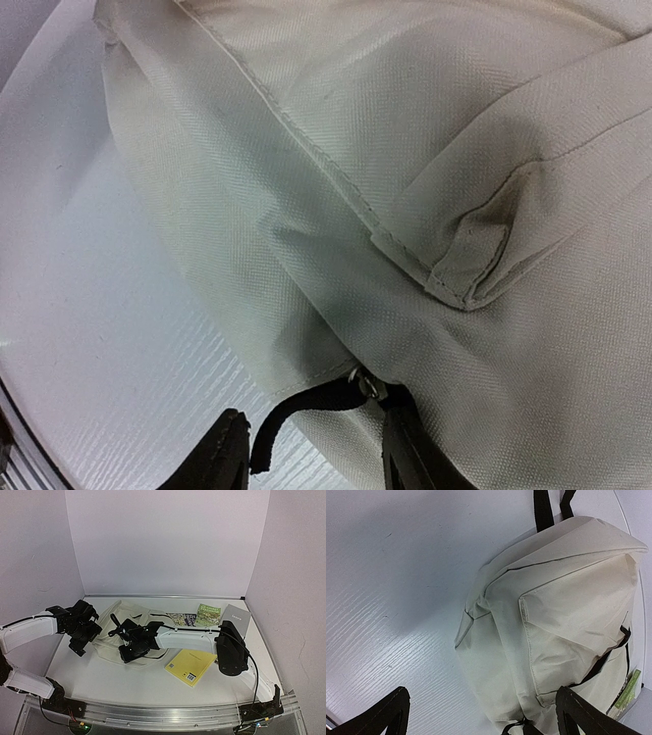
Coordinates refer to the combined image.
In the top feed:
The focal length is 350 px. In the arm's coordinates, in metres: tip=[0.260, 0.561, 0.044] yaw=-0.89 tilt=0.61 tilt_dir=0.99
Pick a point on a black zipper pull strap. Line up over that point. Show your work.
Black zipper pull strap: at (305, 400)
Going straight down, the gripper lands at: (335, 404)
Error right in the picture ≈ -0.010 m
Error up in the picture ≈ 0.000 m
Picture right, in the arm's axes = (cos(yaw), sin(yaw)) = (cos(-0.89), sin(-0.89)) = (0.629, -0.777)
Picture up, in the arm's axes = (-sin(yaw), cos(yaw)) = (0.777, 0.629)
Move = error right × picture right + error up × picture up = -0.010 × (0.629, -0.777) + 0.000 × (0.777, 0.629) = (-0.006, 0.008) m
Goal = tip + move = (0.260, 0.561) + (-0.006, 0.008) = (0.254, 0.569) m
Distance to move = √((-0.006)² + 0.008²) = 0.010 m
Lined up before moving (within 0.02 m)? 0.010 < 0.02, so yes
